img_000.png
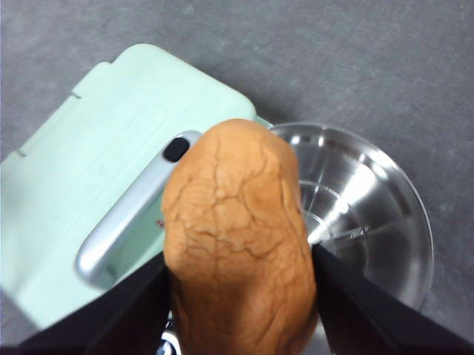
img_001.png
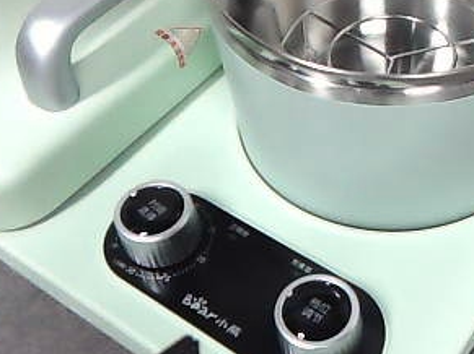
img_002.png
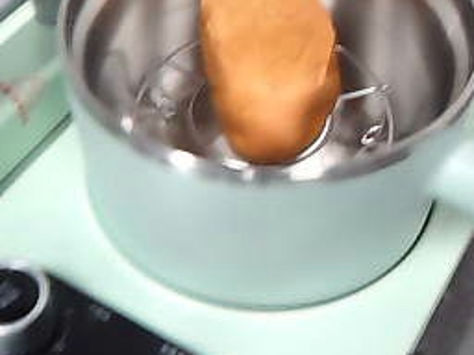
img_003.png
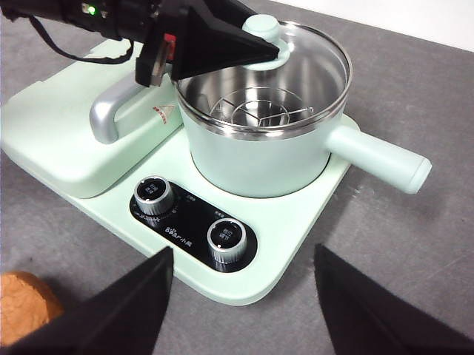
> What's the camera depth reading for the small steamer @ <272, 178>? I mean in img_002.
26.5 cm
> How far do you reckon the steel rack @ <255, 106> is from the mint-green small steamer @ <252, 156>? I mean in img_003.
10.6 cm
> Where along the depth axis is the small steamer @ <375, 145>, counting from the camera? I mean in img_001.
27.5 cm
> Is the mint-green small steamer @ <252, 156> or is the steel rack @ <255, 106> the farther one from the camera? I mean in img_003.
the steel rack
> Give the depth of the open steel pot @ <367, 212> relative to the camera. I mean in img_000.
24.6 cm
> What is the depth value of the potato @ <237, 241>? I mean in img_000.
10.2 cm
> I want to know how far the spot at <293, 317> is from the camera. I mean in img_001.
27.8 cm
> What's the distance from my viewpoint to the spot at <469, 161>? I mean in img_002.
29.9 cm
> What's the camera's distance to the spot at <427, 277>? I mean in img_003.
32.7 cm
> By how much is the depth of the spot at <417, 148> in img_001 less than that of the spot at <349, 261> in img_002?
4.1 cm
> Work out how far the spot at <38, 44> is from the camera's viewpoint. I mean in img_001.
32.8 cm
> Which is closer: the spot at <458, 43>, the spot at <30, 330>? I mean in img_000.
the spot at <30, 330>
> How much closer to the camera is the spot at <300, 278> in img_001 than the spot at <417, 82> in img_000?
9.1 cm
